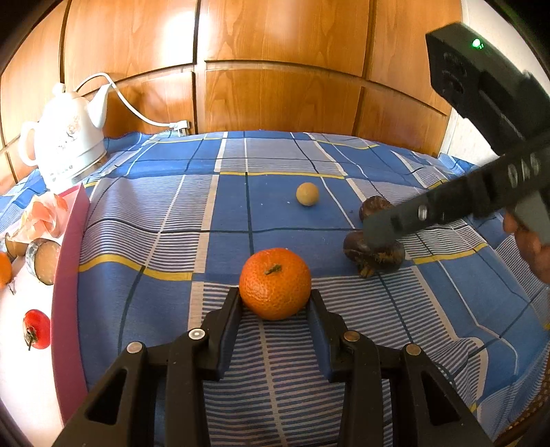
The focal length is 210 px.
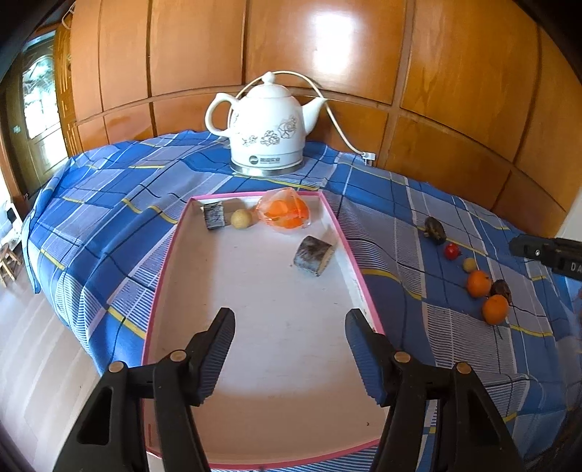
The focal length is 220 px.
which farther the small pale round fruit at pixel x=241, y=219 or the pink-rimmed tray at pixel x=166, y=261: small pale round fruit
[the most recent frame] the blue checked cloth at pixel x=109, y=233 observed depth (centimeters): 25.9
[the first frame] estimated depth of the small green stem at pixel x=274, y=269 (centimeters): 10.2
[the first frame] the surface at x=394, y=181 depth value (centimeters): 29.0
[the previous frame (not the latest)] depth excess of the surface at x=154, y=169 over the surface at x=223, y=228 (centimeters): 7.2
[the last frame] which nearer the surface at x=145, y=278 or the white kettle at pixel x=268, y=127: surface at x=145, y=278
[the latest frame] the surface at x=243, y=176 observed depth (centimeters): 39.6
